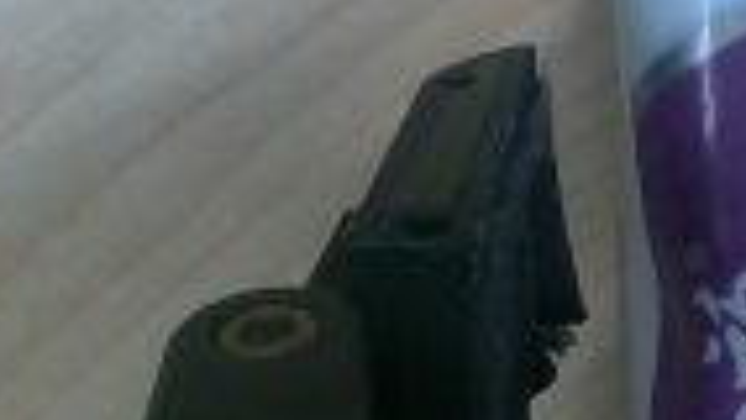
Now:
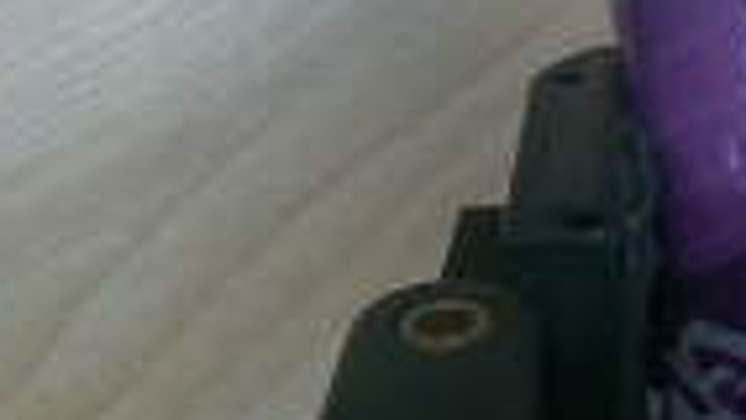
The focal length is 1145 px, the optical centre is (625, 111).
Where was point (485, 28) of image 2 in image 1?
out of view
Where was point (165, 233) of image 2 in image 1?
out of view
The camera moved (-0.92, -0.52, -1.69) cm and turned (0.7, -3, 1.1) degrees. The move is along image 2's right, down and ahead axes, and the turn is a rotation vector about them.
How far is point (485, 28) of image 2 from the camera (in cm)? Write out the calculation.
Same point in image 1: out of view, so can't triangulate
Estimated depth ≈ 17.4 cm
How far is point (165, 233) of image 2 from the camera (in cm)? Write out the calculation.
Same point in image 1: out of view, so can't triangulate
Estimated depth ≈ 17.4 cm
